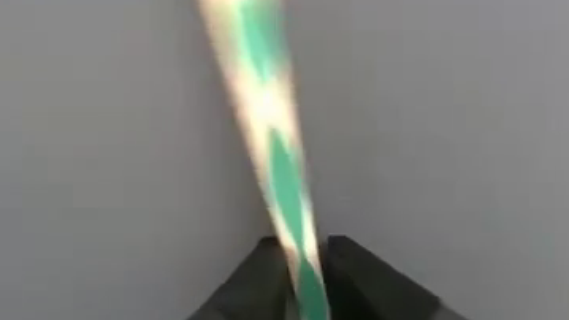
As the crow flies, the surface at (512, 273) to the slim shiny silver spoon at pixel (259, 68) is 0.062 m.
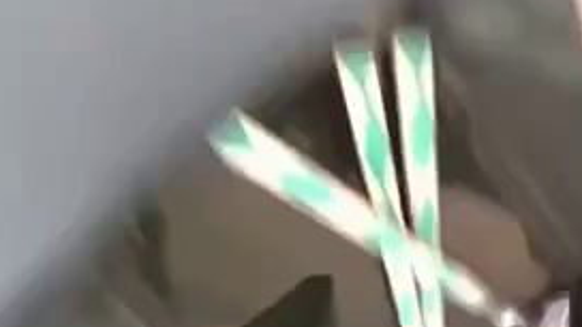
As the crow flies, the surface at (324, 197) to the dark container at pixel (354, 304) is 0.038 m.
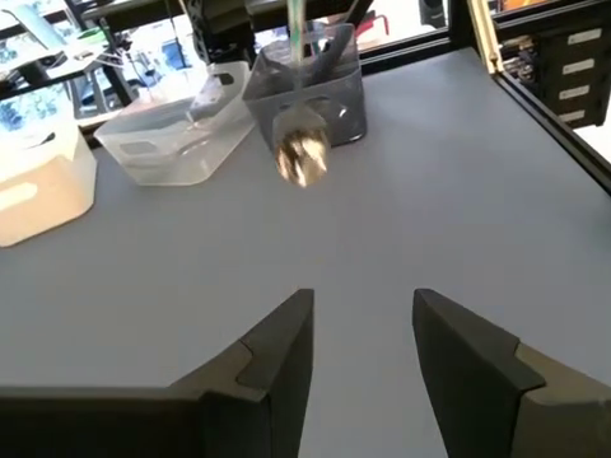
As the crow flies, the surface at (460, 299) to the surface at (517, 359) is 0.235 m.
